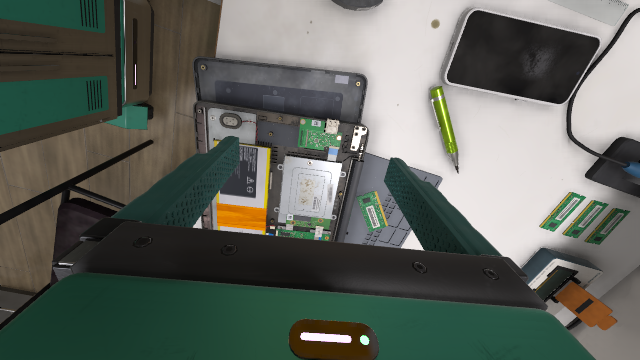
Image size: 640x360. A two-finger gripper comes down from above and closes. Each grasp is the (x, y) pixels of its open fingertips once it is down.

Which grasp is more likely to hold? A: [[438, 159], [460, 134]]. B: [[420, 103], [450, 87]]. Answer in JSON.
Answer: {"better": "A", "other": "off_balance"}

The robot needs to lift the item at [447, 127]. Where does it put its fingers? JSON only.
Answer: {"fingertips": [[430, 140], [459, 127]]}

